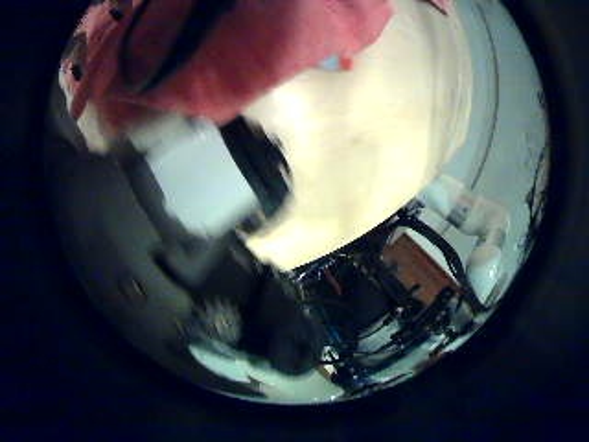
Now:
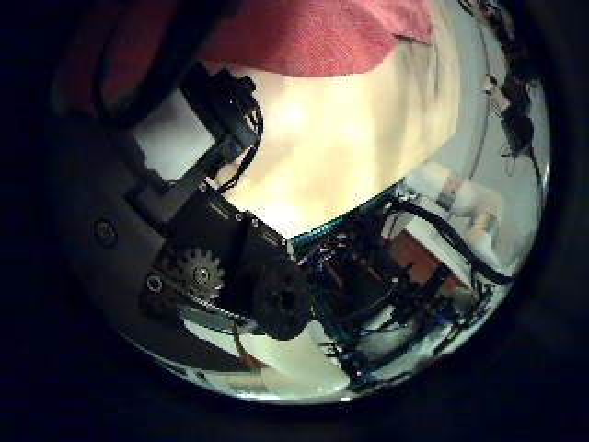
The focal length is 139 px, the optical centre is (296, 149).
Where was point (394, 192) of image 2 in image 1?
[402, 208]
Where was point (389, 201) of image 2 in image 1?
[397, 216]
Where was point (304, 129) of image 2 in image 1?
[312, 160]
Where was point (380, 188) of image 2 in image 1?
[394, 211]
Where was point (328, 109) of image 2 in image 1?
[350, 128]
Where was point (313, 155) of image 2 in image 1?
[324, 192]
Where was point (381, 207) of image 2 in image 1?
[389, 221]
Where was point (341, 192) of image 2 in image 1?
[353, 224]
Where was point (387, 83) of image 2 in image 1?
[420, 89]
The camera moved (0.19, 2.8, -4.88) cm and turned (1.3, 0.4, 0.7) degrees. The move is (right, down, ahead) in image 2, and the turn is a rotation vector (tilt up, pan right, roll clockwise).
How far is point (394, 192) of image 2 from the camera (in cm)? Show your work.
Match in image 1: (402, 208)
Lens distortion: too large to triangulate
Estimated depth ≈ 34.0 cm
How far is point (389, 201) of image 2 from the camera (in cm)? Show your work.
Match in image 1: (397, 216)
Lens distortion: too large to triangulate
Estimated depth ≈ 34.9 cm
